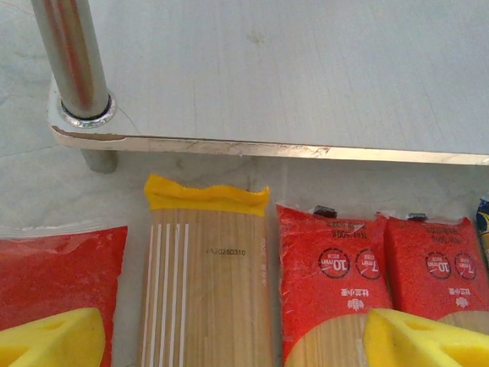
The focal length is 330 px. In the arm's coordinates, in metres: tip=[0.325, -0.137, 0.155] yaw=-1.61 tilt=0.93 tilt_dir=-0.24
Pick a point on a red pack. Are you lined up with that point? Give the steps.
Red pack: pixel (332, 280)
Spot straight below the gripper: (183, 345)
Error right in the image ≈ 0.096 m
Error up in the image ≈ 0.040 m
Image right, in the arm's axes = (cos(yaw), sin(yaw)) = (cos(-1.61), sin(-1.61)) = (-0.039, -0.999)
Image up, in the arm's axes = (-sin(yaw), cos(yaw)) = (0.999, -0.039)
Move = error right * image right + error up * image up = 0.096 * (-0.039, -0.999) + 0.040 * (0.999, -0.039) = (0.036, -0.097) m
New position = tip + move = (0.325, -0.137) + (0.036, -0.097) = (0.361, -0.234) m
Length of the move = sqrt(0.036^2 + (-0.097)^2) = 0.103 m
Lined up (within 0.02 m)? 0.103 >= 0.02, so no
